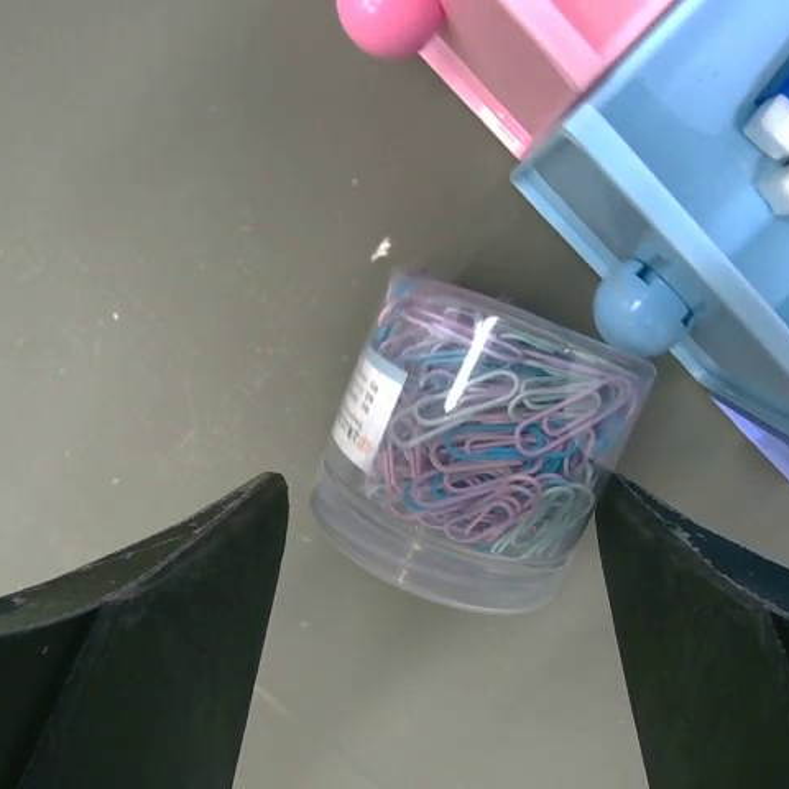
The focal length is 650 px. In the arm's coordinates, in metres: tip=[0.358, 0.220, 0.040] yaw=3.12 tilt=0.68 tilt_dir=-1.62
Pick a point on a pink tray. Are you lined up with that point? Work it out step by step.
Pink tray: pixel (520, 58)
Spot straight below the gripper: (440, 487)
Offset right in the image ≈ 0.010 m
Offset up in the image ≈ 0.079 m
Image right, in the arm's axes = (cos(yaw), sin(yaw)) = (cos(3.12), sin(3.12)) = (-1.000, 0.022)
Image up, in the arm's axes = (-sin(yaw), cos(yaw)) = (-0.022, -1.000)
Move = offset right × image right + offset up × image up = 0.010 × (-1.000, 0.022) + 0.079 × (-0.022, -1.000) = (-0.012, -0.079) m
New position = tip + move = (0.358, 0.220) + (-0.012, -0.079) = (0.346, 0.141) m
Distance to move = √((-0.012)² + (-0.079)²) = 0.080 m
Lined up (within 0.02 m)? 0.080 ≥ 0.02, so no
